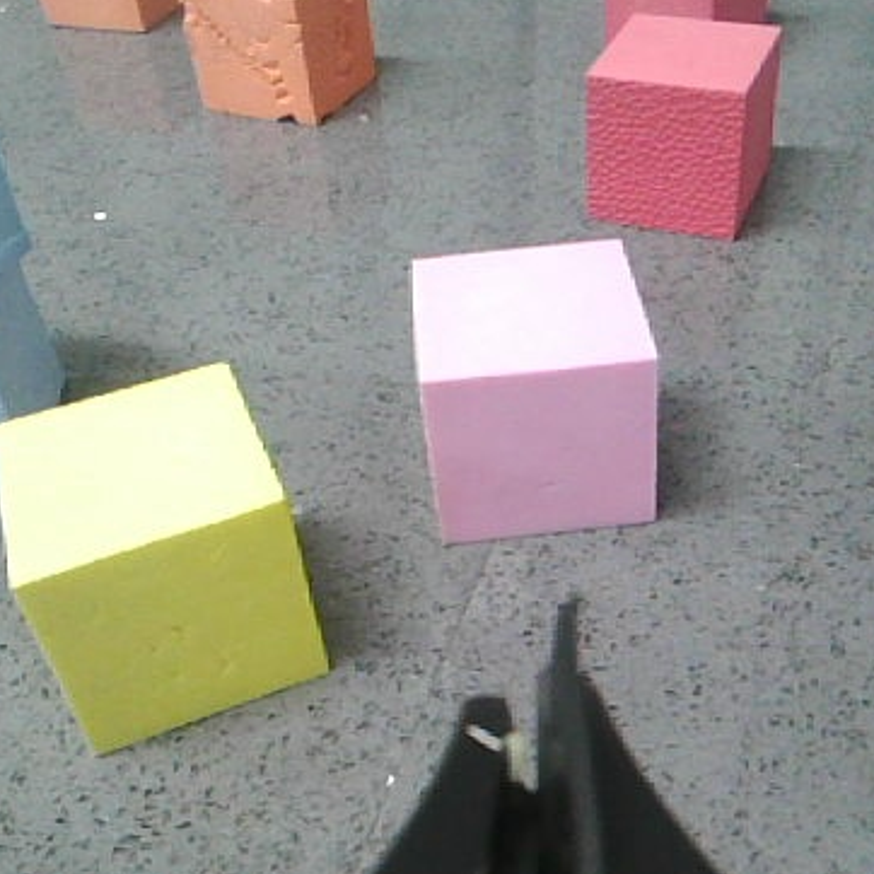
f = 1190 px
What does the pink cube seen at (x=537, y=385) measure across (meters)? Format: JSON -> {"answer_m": 0.061}
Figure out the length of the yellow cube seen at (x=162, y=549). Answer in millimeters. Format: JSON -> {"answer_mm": 85}
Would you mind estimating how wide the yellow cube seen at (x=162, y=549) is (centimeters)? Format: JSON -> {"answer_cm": 6.0}
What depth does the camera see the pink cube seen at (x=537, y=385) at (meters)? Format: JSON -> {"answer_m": 0.305}
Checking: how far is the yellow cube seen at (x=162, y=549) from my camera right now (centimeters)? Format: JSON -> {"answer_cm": 26.3}
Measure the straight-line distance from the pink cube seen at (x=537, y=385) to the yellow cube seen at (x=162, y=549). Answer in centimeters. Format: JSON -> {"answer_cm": 10.1}
